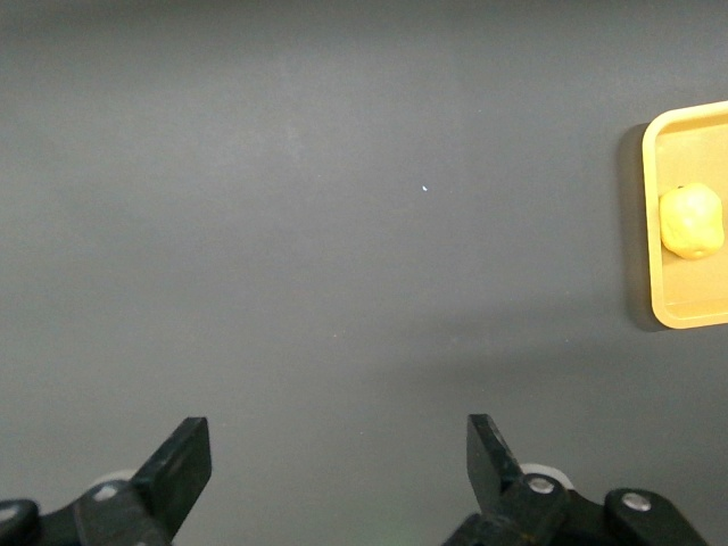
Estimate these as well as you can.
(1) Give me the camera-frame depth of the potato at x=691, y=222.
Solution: About 50.3 centimeters
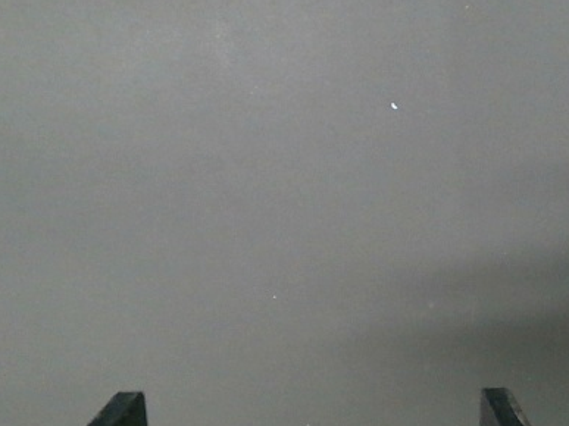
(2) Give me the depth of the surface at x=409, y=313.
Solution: About 57.3 centimeters
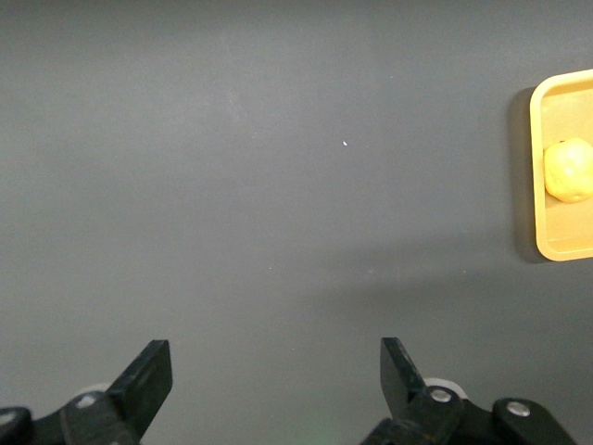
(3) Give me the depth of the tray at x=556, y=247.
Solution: About 53.7 centimeters
